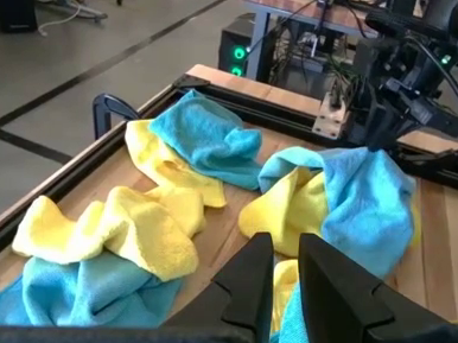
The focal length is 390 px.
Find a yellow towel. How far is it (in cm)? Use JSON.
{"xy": [158, 160], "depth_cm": 58.9}
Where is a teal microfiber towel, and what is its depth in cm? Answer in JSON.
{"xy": [197, 127], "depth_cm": 62.0}
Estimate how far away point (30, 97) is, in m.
2.271
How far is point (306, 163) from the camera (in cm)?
52.6
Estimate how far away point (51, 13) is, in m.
3.328
